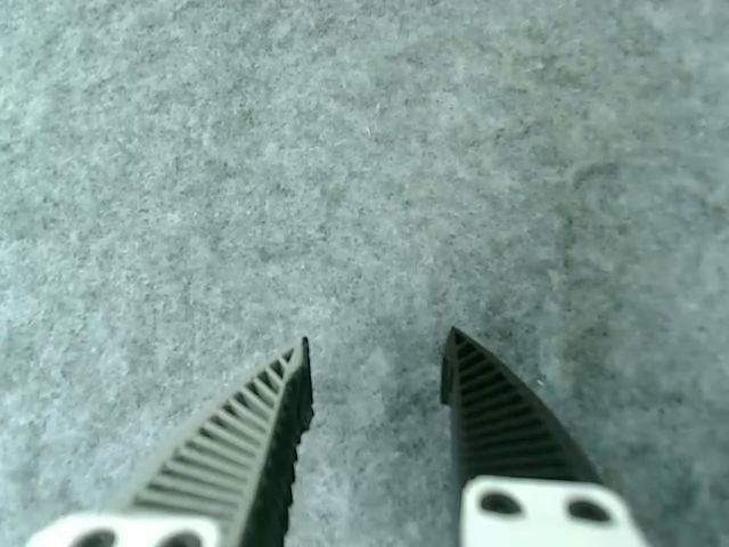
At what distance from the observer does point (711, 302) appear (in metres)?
0.127

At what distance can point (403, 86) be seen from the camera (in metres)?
0.158

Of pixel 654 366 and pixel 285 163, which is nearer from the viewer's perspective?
pixel 654 366

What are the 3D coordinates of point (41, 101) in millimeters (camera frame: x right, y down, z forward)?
(-114, -62, 183)

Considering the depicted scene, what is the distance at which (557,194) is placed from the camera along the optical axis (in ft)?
0.460

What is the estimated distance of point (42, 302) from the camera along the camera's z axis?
0.533 feet

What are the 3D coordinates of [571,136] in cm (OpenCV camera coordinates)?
(5.8, -3.9, 14.4)

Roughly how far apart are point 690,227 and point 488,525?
0.102 m

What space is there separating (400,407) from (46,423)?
4.13 inches

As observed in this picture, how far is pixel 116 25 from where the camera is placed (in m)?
0.186

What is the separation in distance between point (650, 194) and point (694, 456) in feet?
0.214

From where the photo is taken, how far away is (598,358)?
0.128m

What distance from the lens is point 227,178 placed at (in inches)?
6.36

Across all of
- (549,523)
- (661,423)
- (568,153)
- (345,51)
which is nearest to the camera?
(549,523)

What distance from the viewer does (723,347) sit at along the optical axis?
4.87 inches

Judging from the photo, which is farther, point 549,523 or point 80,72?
point 80,72

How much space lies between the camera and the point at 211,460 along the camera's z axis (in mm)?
86

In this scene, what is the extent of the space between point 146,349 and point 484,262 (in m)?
0.101

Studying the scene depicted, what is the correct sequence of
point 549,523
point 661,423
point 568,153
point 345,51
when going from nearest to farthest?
1. point 549,523
2. point 661,423
3. point 568,153
4. point 345,51

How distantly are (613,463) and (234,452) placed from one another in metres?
0.089

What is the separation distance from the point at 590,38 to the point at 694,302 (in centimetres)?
8.0

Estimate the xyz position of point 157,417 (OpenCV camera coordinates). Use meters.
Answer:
(-0.057, 0.040, 0.146)
